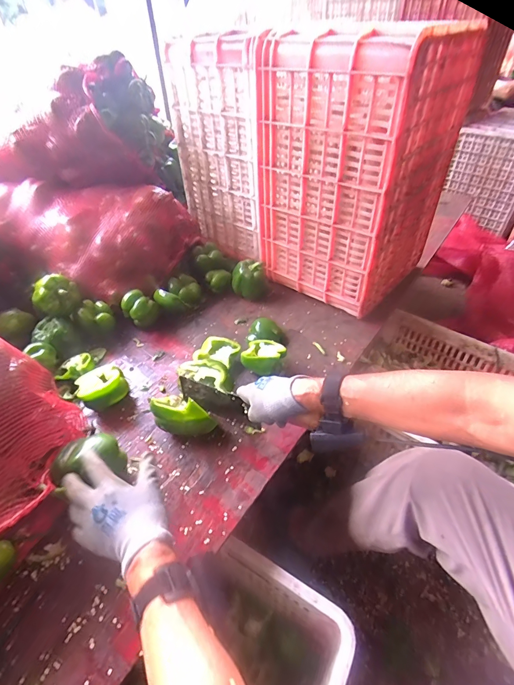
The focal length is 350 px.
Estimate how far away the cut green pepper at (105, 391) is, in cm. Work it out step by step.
Opposite edges: (77, 398), (123, 372)
Real span ≈ 9.5 cm
Span in the image = √((123 − 77)² + (398 − 372)²) = 53 px
Depth = focal length × real span / span in the image = 350 × 9.5 / 53 = 62.7 cm
